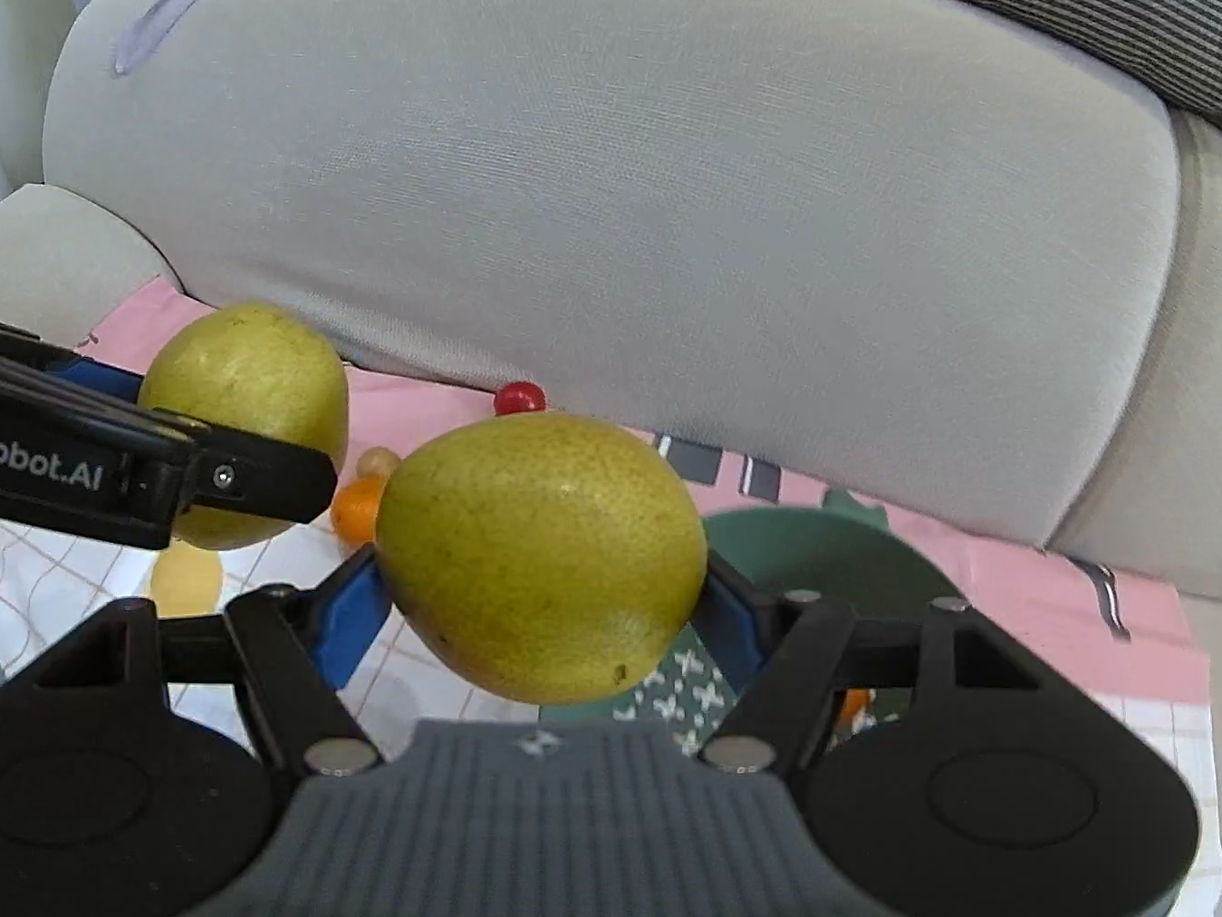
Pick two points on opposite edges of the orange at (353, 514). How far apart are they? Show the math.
Real size ~ 3.7 cm
Edges: (347, 545), (361, 477)
Size in the image = sqrt((361 - 347)**2 + (545 - 477)**2) = 69 px
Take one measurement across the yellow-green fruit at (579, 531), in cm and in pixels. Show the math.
Real size ~ 5.4 cm
Edges: (419, 635), (672, 471)
Size in the image = sqrt((672 - 419)**2 + (635 - 471)**2) = 302 px
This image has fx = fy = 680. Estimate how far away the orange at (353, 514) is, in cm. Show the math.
Depth = focal length * real size / size in the image = 680 * 3.7 / 69 = 36.5 cm
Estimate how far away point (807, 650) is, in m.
0.08
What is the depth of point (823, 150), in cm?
32.6
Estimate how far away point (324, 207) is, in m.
0.44
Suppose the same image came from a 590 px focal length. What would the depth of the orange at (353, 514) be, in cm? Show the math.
Depth = focal length * real size / size in the image = 590 * 3.7 / 69 = 31.6 cm
